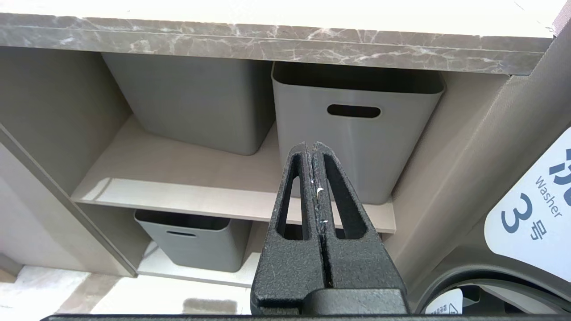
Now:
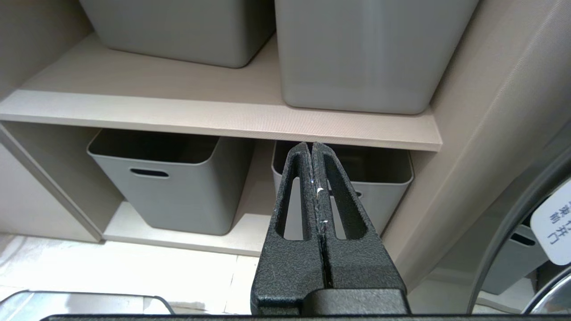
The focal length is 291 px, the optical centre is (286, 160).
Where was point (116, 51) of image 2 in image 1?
[153, 135]
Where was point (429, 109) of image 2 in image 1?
[390, 199]
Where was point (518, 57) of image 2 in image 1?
[429, 202]
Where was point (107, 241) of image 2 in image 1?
[139, 275]
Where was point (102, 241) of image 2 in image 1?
[136, 275]
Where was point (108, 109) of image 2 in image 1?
[155, 195]
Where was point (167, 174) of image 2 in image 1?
[194, 235]
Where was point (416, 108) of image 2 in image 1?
[380, 198]
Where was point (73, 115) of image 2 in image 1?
[130, 201]
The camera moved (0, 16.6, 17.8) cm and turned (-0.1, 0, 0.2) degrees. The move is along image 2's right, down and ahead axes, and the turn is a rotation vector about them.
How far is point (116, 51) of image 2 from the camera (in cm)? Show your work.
In image 1: (153, 135)
Lens distortion: small
With the camera's turn undone = (153, 135) rotated by (0.1, 0, -0.2) degrees = (153, 135)
Disparity in y = 135 - 51 = 84 px
Pixels from centre = 135 - 160 = -25 px
Depth = (focal length * move down - pixels from centre * move ahead) / disparity = (291 * 16.6 - (-25) * 17.8) / 84 = (4830.6 - (-445)) / 84 = 5275.6 / 84 = 62.8 cm
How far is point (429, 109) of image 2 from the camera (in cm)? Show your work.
In image 1: (390, 199)
Lens distortion: small
With the camera's turn undone = (390, 199) rotated by (0.1, 0, -0.2) degrees = (390, 198)
Disparity in y = 198 - 109 = 89 px
Pixels from centre = 198 - 160 = 38 px
Depth = (focal length * move down - pixels from centre * move ahead) / disparity = (291 * 16.6 - 38 * 17.8) / 89 = (4830.6 - 676.4) / 89 = 4154.2 / 89 = 46.7 cm
